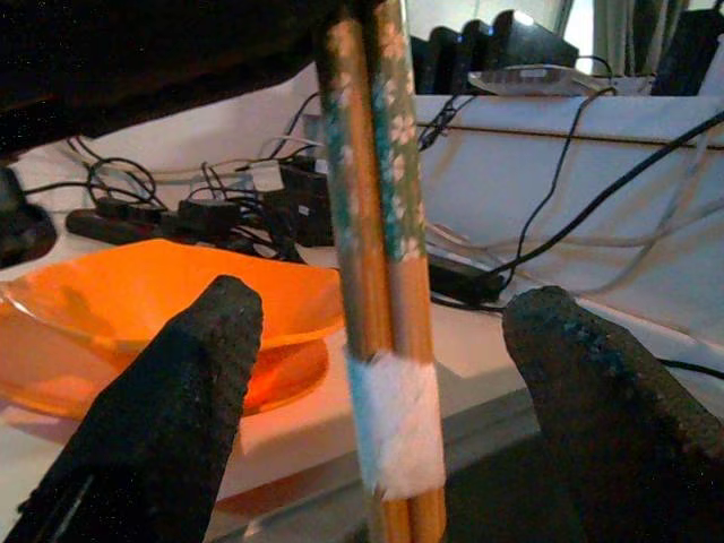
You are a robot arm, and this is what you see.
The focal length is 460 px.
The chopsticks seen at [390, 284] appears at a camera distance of 75 millimeters.
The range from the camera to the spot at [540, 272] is 501 millimeters.
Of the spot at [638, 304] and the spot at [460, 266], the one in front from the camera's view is the spot at [638, 304].
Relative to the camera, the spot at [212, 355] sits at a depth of 74 millimeters.
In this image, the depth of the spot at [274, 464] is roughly 233 millimeters.
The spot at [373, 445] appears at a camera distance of 80 millimeters.
